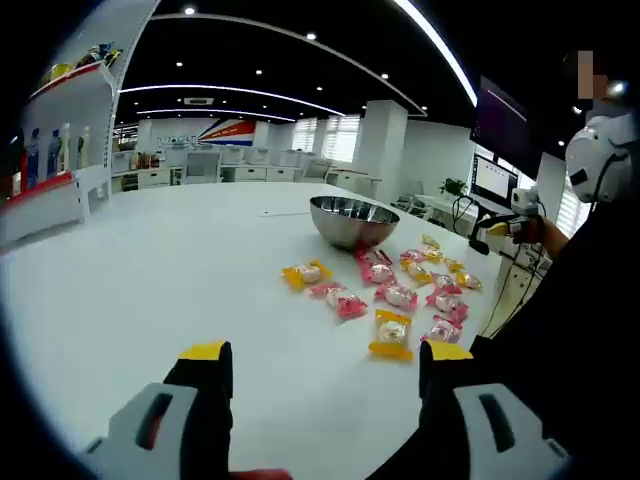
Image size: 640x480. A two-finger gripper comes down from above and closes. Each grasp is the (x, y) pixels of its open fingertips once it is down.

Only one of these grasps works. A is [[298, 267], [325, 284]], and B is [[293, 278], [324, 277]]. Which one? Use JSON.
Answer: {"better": "A", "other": "too_narrow"}

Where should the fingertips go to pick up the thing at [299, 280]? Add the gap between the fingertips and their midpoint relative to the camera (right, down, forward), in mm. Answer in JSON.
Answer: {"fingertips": [[281, 280], [334, 275]], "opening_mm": 89, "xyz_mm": [-28, 54, 324]}

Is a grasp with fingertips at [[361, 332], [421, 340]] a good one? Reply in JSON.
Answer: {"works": true}

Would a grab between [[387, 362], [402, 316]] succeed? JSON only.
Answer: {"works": true}

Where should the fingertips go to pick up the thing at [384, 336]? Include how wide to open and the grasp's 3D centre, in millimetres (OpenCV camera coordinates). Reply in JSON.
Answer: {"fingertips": [[368, 330], [413, 340]], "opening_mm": 60, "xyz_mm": [78, 112, 231]}

